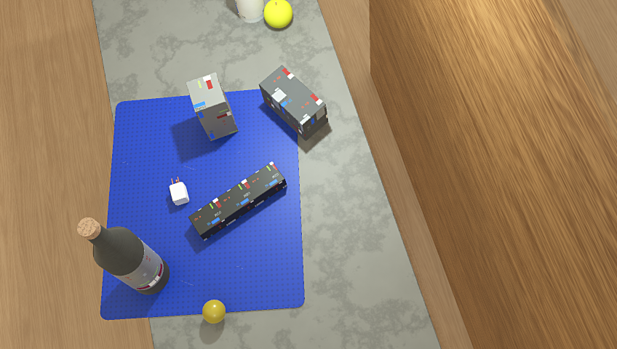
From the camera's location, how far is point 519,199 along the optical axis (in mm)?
1108

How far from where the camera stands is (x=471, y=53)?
1.14m

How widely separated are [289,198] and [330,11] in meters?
1.29

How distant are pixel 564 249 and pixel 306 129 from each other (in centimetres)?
54.3

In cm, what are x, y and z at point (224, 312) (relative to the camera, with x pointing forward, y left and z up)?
(119.4, 15.3, -25.1)

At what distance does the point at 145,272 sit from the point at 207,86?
0.37m

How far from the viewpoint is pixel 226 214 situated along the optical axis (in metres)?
1.25

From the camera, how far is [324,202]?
1287 millimetres

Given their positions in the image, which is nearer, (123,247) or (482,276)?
(123,247)

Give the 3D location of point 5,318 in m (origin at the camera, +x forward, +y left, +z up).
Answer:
(2.078, 0.960, -0.458)

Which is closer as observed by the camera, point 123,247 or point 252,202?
point 123,247

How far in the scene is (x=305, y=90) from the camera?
4.262ft

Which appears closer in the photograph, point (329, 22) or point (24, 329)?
point (24, 329)

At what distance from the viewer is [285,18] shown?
4.642 feet

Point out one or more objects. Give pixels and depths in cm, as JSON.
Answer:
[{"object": "ball", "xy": [214, 311], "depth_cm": 118.0}, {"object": "plug", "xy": [179, 193], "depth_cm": 128.9}]

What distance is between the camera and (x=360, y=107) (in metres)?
2.25

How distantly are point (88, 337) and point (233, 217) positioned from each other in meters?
1.02

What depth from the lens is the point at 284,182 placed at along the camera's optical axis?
128.6cm
